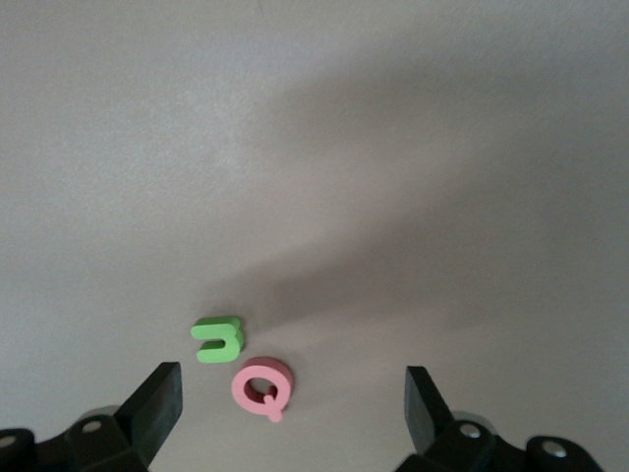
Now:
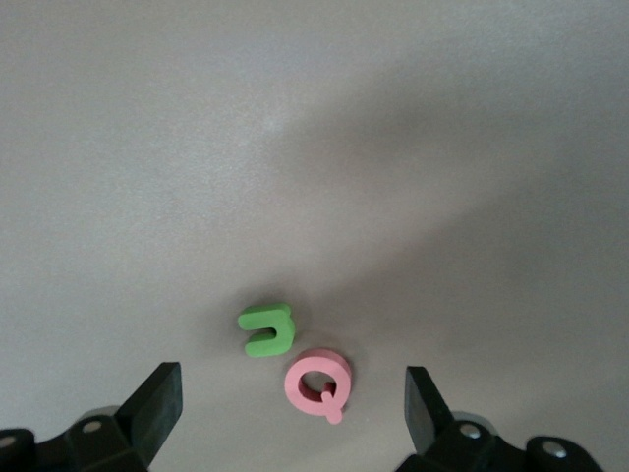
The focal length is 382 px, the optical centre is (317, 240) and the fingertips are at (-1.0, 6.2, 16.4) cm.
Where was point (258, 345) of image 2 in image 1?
[209, 353]
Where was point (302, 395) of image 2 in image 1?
[247, 397]
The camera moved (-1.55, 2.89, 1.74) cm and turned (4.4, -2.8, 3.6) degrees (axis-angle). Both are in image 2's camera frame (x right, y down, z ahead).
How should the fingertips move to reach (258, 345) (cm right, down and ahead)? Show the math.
Same point in image 1: (209, 353)
Lens distortion: small
With the camera's turn undone = (209, 353) rotated by (-4.4, 2.8, -3.6) degrees = (235, 390)
Parallax in y = 390 − 345 = 45 px
Pixels from centre = 390 − 240 = 150 px
Depth = (focal length × move down − pixels from centre × move ahead) / parallax = (382 × 2.89 − 150 × 1.74) / 45 = (1103.98 − 261) / 45 = 842.98 / 45 = 18.7 cm
Right of the camera = (x − centre x) × depth / focal length = (258 − 317) × 18.7 / 382 = -2.9 cm
Down from the camera = (y − centre y) × depth / focal length = (345 − 240) × 18.7 / 382 = 5.1 cm
Offset = (right, down, depth) − fingertips = (-2.9, 5.1, 18.7) − (-1.0, 6.2, 16.4) = (-1.9, -1.1, 2.3) cm
Between the fingers? no
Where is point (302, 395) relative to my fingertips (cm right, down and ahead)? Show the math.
Same point in image 1: (247, 397)
Lens distortion: small
With the camera's turn undone = (247, 397) rotated by (-4.4, 2.8, -3.6) degrees = (275, 435)
Parallax in y = 435 − 395 = 40 px
Pixels from centre = 435 − 240 = 195 px
Depth = (focal length × move down − pixels from centre × move ahead) / parallax = (382 × 2.89 − 195 × 1.74) / 40 = (1103.98 − 339.3) / 40 = 764.68 / 40 = 19.1 cm
Right of the camera = (x − centre x) × depth / focal length = (302 − 317) × 19.1 / 382 = -0.8 cm
Down from the camera = (y − centre y) × depth / focal length = (395 − 240) × 19.1 / 382 = 7.8 cm
Offset = (right, down, depth) − fingertips = (-0.8, 7.8, 19.1) − (-1.0, 6.2, 16.4) = (0.2, 1.6, 2.7) cm
Between the fingers? no
